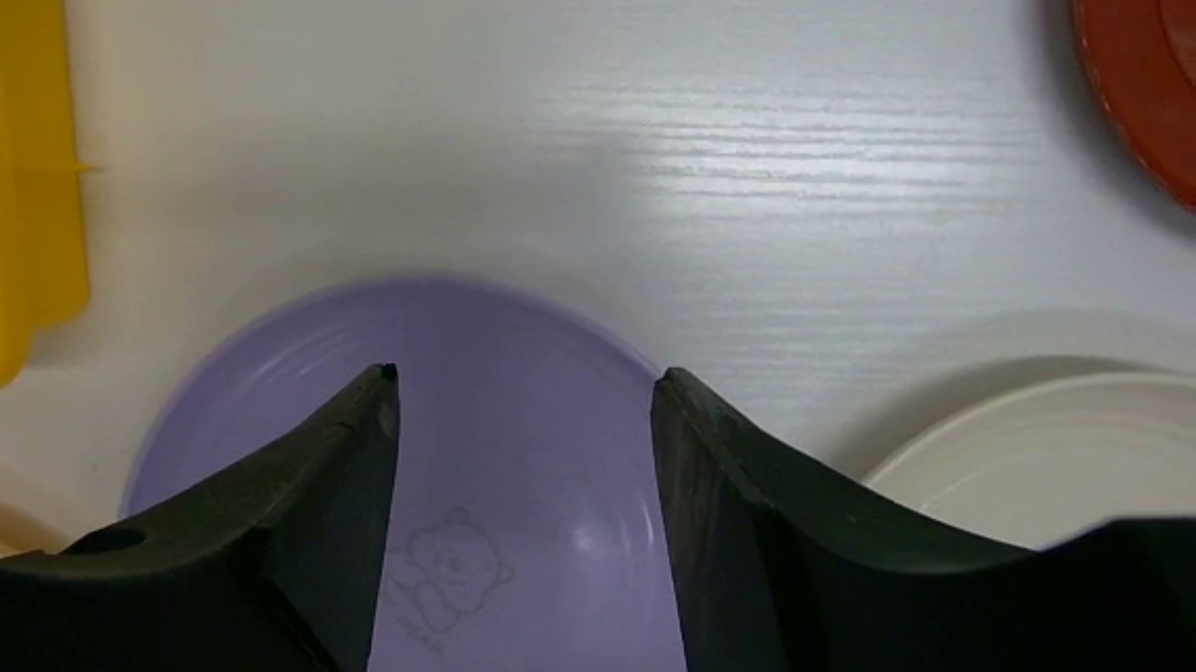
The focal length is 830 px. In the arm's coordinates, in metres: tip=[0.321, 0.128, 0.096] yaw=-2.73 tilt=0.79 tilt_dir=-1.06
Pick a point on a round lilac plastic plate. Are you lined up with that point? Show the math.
Round lilac plastic plate: pixel (483, 444)
Spot straight below the gripper: (563, 312)
Offset right in the picture ≈ -0.025 m
Offset up in the picture ≈ -0.043 m
Picture right, in the arm's axes = (cos(yaw), sin(yaw)) = (cos(-2.73), sin(-2.73)) = (-0.916, -0.400)
Picture up, in the arm's axes = (-sin(yaw), cos(yaw)) = (0.400, -0.916)
Move = offset right × picture right + offset up × picture up = -0.025 × (-0.916, -0.400) + (-0.043) × (0.400, -0.916) = (0.006, 0.049) m
Goal = tip + move = (0.321, 0.128) + (0.006, 0.049) = (0.327, 0.177) m
Length of the move = √(0.006² + 0.049²) = 0.049 m
Lined up (within 0.02 m)? 0.049 ≥ 0.02, so no
